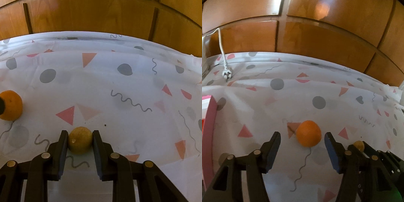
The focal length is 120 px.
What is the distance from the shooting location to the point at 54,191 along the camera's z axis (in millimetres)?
78

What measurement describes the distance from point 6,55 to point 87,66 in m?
0.250

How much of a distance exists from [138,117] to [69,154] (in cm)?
9.9

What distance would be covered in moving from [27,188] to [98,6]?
36.5cm

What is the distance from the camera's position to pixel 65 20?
0.849 feet

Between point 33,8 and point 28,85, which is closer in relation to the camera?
point 28,85

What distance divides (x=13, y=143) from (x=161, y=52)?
397mm

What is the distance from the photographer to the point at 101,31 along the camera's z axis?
29.2cm

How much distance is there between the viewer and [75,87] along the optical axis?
16.9 centimetres

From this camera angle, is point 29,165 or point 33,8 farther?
point 33,8

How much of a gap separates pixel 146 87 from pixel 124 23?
21.6 centimetres

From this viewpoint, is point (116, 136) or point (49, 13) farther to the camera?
point (49, 13)

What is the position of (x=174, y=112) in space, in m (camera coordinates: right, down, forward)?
(0.123, 0.018, 0.164)

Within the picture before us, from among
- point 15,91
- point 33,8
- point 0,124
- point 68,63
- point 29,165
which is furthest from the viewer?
point 33,8

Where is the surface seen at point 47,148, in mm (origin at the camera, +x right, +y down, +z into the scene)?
(-56, 51, 107)

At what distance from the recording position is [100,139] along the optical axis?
10.1cm

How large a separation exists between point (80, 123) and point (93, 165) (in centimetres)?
5.2

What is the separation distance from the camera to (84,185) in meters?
0.088

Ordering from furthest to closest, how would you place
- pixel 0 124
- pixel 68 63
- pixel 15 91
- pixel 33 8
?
pixel 33 8
pixel 68 63
pixel 15 91
pixel 0 124

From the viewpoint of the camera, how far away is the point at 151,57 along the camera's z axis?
0.205 m

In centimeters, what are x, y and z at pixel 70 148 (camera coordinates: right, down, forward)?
(-2.8, 4.6, 10.3)

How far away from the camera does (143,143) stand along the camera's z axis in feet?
0.413

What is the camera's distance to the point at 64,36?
278 mm
